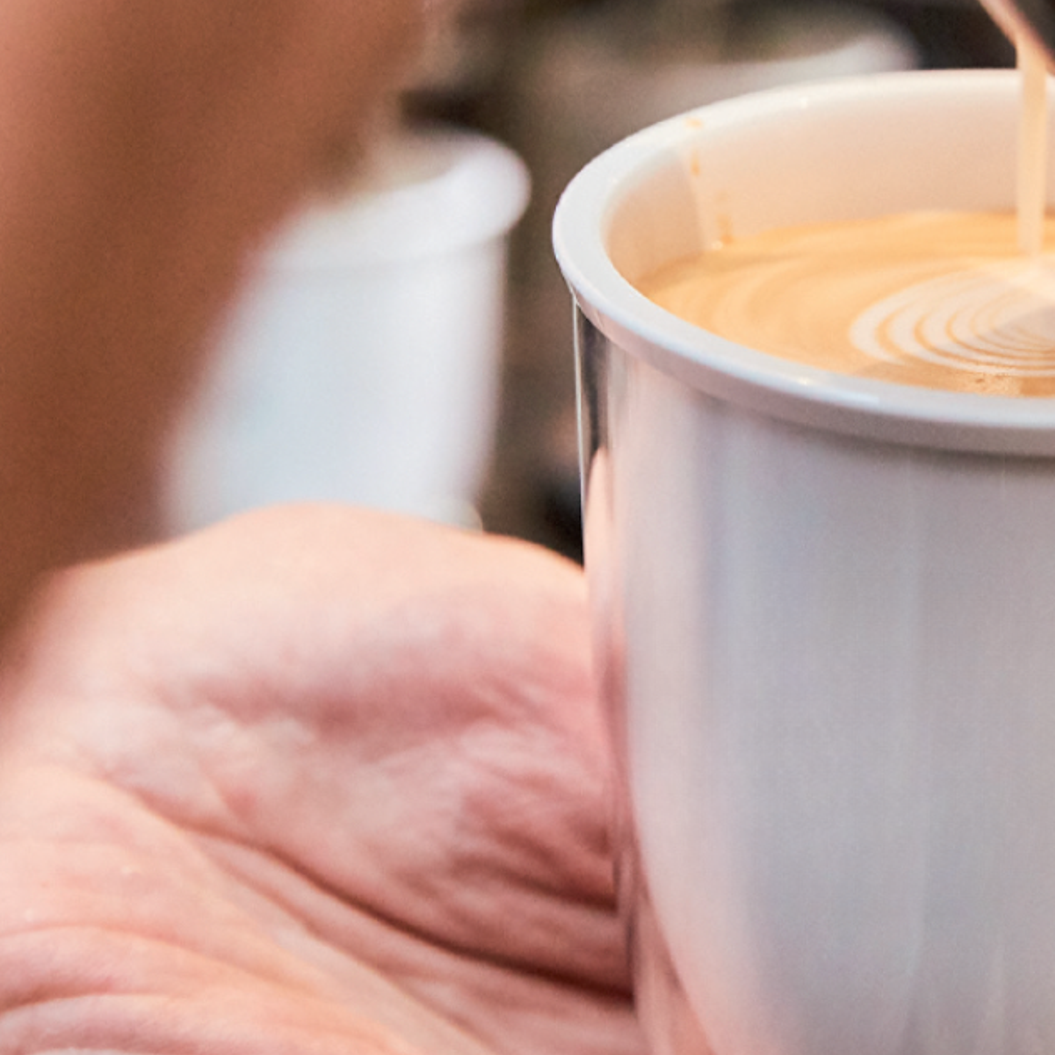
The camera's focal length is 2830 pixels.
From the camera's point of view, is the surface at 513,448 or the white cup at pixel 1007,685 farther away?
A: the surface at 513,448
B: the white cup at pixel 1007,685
A
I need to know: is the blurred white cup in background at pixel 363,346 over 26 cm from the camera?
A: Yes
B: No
A
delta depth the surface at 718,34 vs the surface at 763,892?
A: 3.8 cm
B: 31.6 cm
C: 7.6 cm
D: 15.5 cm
B
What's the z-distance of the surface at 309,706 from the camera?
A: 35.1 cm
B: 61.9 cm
A
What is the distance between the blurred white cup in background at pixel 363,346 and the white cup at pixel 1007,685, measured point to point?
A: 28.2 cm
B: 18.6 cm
A
